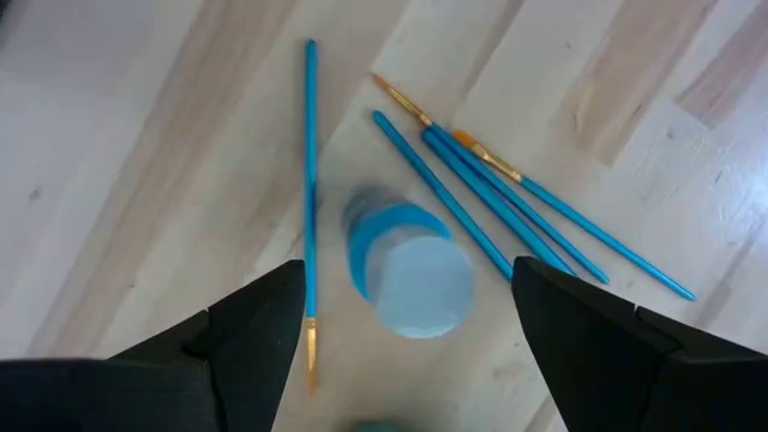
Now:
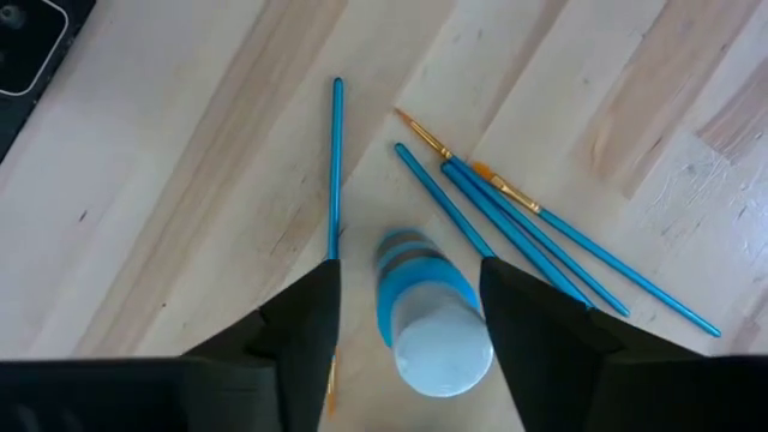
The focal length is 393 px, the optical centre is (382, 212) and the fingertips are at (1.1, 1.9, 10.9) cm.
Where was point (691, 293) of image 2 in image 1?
[668, 259]
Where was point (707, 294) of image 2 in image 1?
[683, 260]
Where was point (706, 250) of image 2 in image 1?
[683, 216]
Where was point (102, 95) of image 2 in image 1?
[49, 65]
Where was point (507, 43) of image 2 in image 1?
[487, 6]
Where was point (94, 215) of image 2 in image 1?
[47, 194]
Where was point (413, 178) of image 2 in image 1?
[391, 146]
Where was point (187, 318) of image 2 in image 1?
[158, 298]
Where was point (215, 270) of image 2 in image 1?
[185, 248]
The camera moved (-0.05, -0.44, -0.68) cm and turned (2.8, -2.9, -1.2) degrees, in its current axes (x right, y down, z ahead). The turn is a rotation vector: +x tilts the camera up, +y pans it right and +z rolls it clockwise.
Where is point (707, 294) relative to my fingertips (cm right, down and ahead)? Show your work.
Match in image 1: (683, 260)
Lens distortion: small
Corrected for the turn = (683, 260) rotated by (-2.8, 2.9, 1.2) degrees = (717, 289)
Disparity in x = 717 - 707 = 10 px
Pixels from centre = 717 - 382 = 335 px
Depth = (focal length * move right - pixels from centre * move ahead) / disparity = (393 * (-0.05) - 335 * (-0.68)) / 10 = (-19.65 - (-227.8)) / 10 = 208.15 / 10 = 20.8 cm
Right of the camera: about 17.5 cm
Down from the camera: about 4.4 cm
From the fingertips = (right, down, depth) - fingertips = (17.5, 4.4, 20.8) - (1.1, 1.9, 10.9) = (16.4, 2.5, 9.9) cm
Is that point where the fingertips would close? no
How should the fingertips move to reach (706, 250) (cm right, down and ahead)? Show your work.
Match in image 1: (683, 216)
Lens distortion: small
Corrected for the turn = (683, 216) rotated by (-2.8, 2.9, 1.2) degrees = (716, 243)
Disparity in x = 716 - 706 = 10 px
Pixels from centre = 716 - 382 = 334 px
Depth = (focal length * move right - pixels from centre * move ahead) / disparity = (393 * (-0.05) - 334 * (-0.68)) / 10 = (-19.65 - (-227.12)) / 10 = 207.47 / 10 = 20.7 cm
Right of the camera: about 17.3 cm
Down from the camera: about 2.0 cm
From the fingertips = (right, down, depth) - fingertips = (17.3, 2.0, 20.7) - (1.1, 1.9, 10.9) = (16.2, 0.1, 9.8) cm
Is that point where the fingertips would close? no
